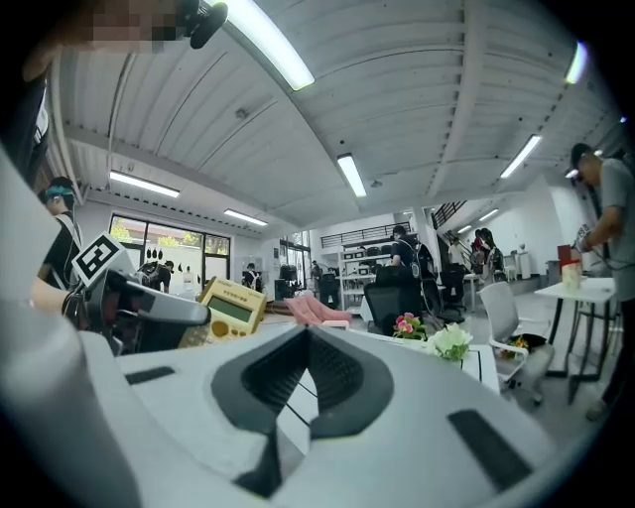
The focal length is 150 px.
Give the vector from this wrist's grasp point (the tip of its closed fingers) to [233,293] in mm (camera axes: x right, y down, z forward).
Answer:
(-87, -5, 65)

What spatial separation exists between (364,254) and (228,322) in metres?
3.675

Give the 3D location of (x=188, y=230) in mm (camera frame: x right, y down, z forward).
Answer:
(-3365, -660, 3478)

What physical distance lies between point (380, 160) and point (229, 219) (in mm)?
4058

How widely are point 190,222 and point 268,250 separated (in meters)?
2.510

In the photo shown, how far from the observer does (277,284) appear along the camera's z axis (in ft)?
16.096

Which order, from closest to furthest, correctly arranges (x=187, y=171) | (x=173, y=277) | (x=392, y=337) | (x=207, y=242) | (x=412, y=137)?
(x=392, y=337) → (x=412, y=137) → (x=187, y=171) → (x=173, y=277) → (x=207, y=242)

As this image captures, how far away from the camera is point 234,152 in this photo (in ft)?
5.886

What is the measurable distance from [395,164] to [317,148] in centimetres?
151.1

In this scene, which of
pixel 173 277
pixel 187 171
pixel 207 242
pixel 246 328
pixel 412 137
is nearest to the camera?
pixel 246 328

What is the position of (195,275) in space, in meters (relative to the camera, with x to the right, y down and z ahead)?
(-3.138, 0.583, 3.565)

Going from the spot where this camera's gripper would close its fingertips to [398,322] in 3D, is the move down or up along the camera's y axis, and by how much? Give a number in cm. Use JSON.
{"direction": "down", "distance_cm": 20.2}

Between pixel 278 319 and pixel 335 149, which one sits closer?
pixel 335 149

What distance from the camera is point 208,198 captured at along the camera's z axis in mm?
2822

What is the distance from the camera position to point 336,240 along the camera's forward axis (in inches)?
176.98

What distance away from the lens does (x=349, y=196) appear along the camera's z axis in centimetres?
325.4

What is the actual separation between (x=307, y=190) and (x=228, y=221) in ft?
8.899

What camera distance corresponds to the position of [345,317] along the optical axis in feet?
5.818

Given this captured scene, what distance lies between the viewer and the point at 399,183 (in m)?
2.792

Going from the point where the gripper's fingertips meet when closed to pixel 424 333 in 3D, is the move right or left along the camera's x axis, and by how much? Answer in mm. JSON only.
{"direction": "right", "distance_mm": 410}

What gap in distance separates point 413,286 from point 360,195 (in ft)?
6.886

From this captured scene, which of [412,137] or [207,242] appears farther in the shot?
[207,242]

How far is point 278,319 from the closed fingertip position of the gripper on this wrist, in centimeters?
414.5

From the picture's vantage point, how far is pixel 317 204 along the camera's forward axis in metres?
3.589

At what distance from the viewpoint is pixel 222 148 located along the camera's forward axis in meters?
1.680

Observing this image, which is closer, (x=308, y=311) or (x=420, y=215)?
(x=308, y=311)

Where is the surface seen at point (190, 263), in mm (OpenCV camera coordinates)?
(-3237, 249, 3487)
